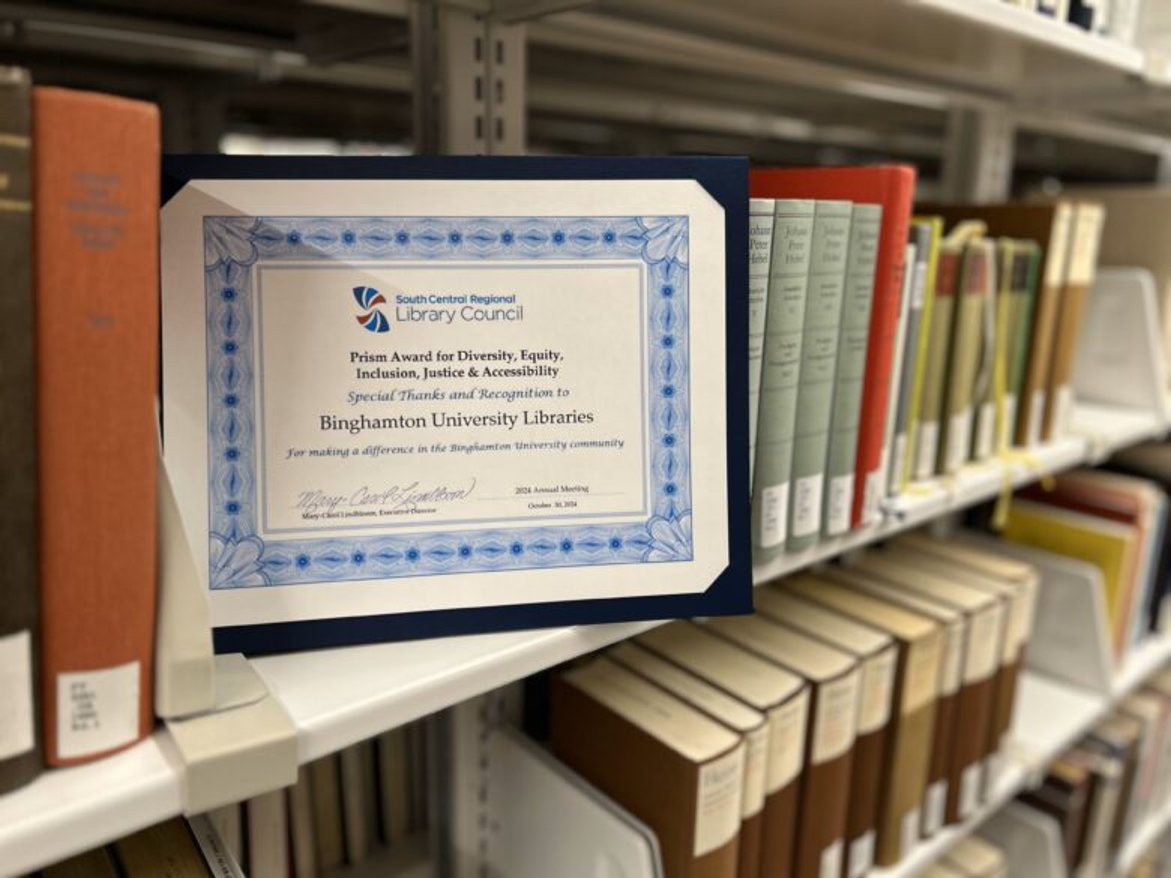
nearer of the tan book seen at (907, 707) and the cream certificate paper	cream certificate paper
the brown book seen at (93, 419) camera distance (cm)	51.5
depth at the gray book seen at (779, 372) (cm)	72.9
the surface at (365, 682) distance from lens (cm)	60.4
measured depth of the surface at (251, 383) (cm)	61.7
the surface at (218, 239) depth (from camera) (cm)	61.2
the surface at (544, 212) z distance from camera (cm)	65.0
